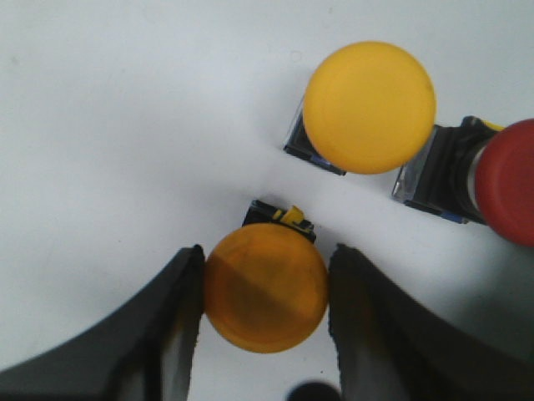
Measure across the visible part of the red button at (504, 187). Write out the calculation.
Actual size ≈ 3.2 cm
Edge pixels: (504, 129), (504, 236)
Apparent size = 236 - 129 = 107 px
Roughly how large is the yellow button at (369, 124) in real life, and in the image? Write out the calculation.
Actual size ≈ 3.8 cm
Edge pixels: (369, 42), (369, 173)
Apparent size = 173 - 42 = 131 px
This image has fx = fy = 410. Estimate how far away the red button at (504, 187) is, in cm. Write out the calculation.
Distance from the camera = focal length × actual size / apparent size = 410 × 3.2 / 107 = 12.3 cm
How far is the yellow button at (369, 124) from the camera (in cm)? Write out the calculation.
Distance from the camera = focal length × actual size / apparent size = 410 × 3.8 / 131 = 11.9 cm
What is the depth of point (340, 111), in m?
0.118
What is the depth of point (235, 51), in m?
0.191
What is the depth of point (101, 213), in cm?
19.3
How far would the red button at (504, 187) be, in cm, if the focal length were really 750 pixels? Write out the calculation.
Distance from the camera = focal length × actual size / apparent size = 750 × 3.2 / 107 = 22.4 cm
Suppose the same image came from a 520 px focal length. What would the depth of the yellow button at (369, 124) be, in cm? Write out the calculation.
Distance from the camera = focal length × actual size / apparent size = 520 × 3.8 / 131 = 15.1 cm
